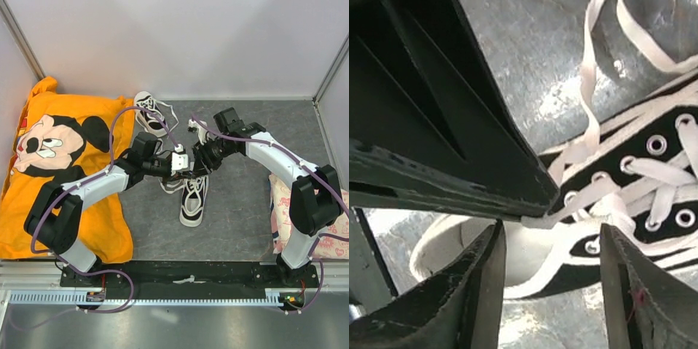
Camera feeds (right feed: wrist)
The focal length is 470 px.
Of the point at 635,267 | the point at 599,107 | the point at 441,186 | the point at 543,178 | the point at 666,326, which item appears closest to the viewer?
the point at 666,326

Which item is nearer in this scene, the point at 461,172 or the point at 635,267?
the point at 635,267

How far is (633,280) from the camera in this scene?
0.097 metres

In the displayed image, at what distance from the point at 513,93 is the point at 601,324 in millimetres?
159

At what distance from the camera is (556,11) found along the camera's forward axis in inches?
11.12

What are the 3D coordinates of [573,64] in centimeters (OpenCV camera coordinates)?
(3.0, -6.6, 28.1)

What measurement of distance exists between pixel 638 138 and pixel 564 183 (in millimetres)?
39

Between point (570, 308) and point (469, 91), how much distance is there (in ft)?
0.664

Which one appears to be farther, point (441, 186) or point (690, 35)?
point (690, 35)

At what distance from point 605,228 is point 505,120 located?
0.151 ft

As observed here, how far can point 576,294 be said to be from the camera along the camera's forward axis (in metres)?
0.301

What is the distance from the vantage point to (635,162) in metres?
0.204

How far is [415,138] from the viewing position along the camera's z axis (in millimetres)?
124

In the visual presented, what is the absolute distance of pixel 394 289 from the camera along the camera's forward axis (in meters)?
0.393

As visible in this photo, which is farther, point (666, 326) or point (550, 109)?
point (550, 109)

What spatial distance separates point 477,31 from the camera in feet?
1.032

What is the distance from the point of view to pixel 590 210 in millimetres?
201

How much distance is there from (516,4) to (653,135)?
0.469 feet

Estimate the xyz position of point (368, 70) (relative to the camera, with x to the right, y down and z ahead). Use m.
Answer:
(-0.040, -0.027, 0.123)

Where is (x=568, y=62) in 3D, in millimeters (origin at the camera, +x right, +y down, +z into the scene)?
(28, -68, 282)

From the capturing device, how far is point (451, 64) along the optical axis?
143 mm

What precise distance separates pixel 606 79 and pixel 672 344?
227mm

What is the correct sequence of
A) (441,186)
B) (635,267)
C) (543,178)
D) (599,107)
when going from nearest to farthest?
(635,267)
(441,186)
(543,178)
(599,107)
